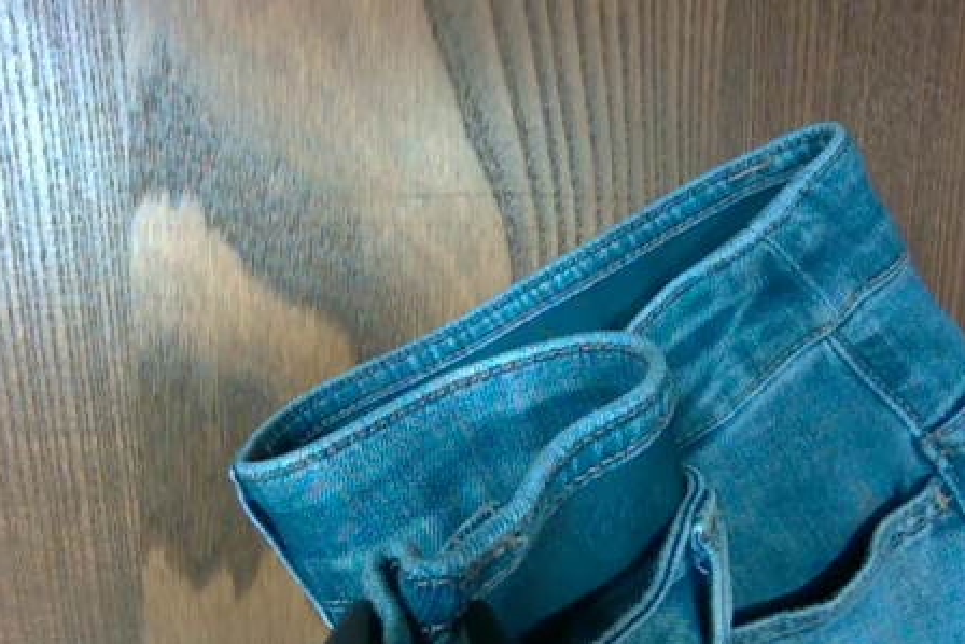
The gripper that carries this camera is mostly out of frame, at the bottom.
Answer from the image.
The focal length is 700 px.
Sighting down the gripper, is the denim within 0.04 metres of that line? no
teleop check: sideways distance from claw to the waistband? left 0.010 metres
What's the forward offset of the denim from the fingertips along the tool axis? approx. 0.095 metres
